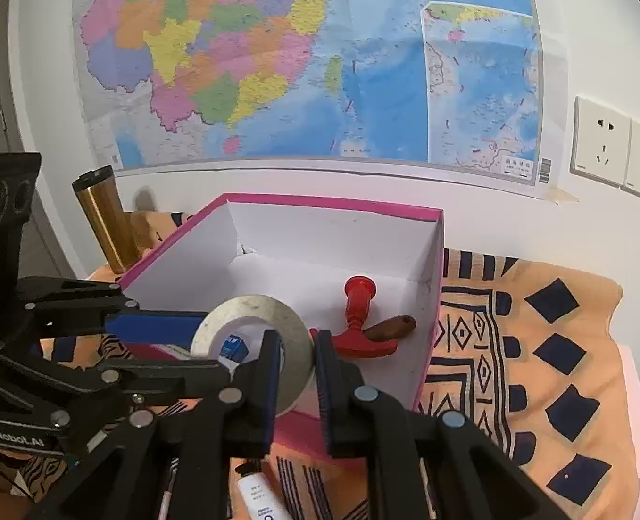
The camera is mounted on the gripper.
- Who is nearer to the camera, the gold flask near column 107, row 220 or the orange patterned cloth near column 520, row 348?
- the orange patterned cloth
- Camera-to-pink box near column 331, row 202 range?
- 33.1 centimetres
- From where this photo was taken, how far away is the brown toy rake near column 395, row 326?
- 28.4 centimetres
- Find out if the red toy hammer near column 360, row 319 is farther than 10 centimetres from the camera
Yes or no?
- yes
